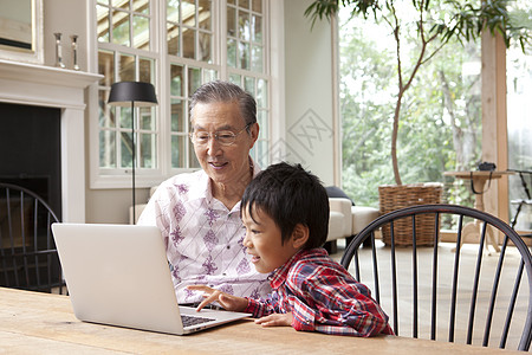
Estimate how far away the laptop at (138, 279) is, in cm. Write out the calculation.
Opposite edges: (67, 293), (249, 315)
True size ≈ 31.4 cm
Size in the image = √((249 − 67)² + (315 − 293)²) = 183 px
Focal length ≈ 640 px
Depth = focal length × true size / size in the image = 640 × 31.4 / 183 = 109.8 cm
